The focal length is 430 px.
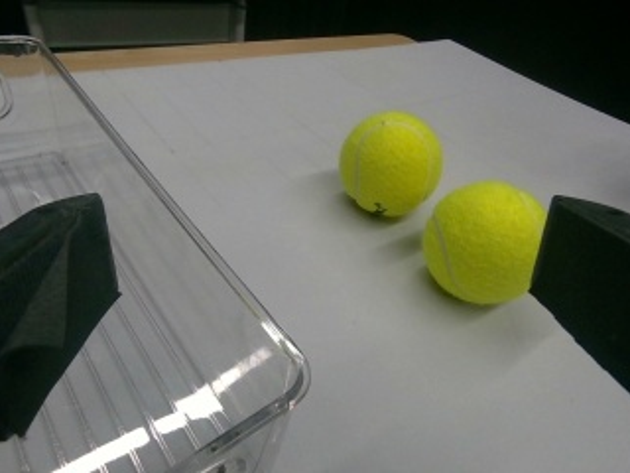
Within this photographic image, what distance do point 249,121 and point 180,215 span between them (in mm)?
234

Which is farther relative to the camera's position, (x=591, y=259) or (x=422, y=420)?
(x=422, y=420)

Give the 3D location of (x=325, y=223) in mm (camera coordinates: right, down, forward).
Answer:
(7, -8, 275)

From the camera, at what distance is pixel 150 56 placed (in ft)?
1.470

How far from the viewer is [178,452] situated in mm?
155

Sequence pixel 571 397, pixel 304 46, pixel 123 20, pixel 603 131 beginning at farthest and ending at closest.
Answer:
1. pixel 123 20
2. pixel 304 46
3. pixel 603 131
4. pixel 571 397

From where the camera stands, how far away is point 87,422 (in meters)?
0.157

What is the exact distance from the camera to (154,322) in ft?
0.645

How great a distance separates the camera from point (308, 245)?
0.257m

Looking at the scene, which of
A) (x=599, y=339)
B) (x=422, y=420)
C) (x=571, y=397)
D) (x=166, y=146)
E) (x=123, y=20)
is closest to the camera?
(x=599, y=339)

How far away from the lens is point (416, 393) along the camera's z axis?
0.194 metres

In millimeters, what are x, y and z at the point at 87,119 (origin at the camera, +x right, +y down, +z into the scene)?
(-107, -55, 198)

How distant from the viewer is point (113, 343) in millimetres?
184

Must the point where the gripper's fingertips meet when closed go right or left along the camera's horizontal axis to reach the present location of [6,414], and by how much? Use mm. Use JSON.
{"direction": "left", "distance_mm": 46}

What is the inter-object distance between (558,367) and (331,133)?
0.803 ft

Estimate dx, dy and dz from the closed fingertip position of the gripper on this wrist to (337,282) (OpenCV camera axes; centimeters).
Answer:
(1.0, 3.0, 13.0)

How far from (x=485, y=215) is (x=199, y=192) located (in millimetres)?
172

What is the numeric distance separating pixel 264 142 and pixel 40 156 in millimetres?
155

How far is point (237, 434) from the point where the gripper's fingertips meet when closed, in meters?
0.054

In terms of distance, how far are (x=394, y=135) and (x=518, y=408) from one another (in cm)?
15.8

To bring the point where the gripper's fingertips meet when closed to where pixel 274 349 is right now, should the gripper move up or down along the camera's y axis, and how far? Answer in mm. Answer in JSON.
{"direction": "down", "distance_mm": 36}

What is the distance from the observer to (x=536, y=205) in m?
0.219

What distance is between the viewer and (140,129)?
32.2cm

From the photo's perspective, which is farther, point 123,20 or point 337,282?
point 123,20

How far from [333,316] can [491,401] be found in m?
0.083

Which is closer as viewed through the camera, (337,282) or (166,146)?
(337,282)

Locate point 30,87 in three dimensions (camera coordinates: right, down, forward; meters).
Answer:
(-0.165, -0.086, 0.242)
